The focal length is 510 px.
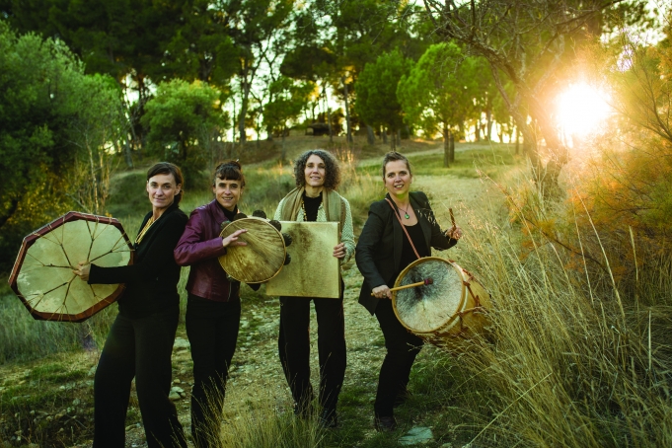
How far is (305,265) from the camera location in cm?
329

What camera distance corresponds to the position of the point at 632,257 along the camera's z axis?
144 inches

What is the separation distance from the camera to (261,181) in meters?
18.3

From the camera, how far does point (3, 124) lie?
12.5 metres

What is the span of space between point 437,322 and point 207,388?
1.39 m

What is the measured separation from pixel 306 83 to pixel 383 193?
19279 millimetres

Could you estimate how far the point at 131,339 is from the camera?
3.02 meters

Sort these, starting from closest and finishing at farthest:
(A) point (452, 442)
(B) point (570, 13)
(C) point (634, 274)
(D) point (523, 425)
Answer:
(D) point (523, 425)
(A) point (452, 442)
(C) point (634, 274)
(B) point (570, 13)

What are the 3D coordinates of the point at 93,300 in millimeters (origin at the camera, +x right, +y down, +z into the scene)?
(-1491, 470, 3166)

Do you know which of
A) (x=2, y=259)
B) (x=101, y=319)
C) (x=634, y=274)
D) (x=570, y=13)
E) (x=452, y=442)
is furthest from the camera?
(x=2, y=259)

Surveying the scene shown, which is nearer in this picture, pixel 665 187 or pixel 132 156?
pixel 665 187

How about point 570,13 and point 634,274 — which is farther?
point 570,13

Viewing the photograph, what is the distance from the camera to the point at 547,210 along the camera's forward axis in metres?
4.98

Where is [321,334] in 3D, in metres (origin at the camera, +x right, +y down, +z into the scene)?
(-0.10, 0.72, 3.32)

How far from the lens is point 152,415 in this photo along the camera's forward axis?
2925 millimetres

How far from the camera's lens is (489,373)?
2.99 m

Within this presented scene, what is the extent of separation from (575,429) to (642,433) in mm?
264

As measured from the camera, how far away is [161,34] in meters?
29.8

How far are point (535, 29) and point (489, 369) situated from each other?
704 cm

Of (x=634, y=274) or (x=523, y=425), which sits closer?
(x=523, y=425)

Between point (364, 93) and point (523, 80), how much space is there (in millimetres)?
21065

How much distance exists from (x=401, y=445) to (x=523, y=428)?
0.89 meters

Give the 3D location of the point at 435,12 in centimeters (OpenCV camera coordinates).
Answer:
(153, -325, 780)
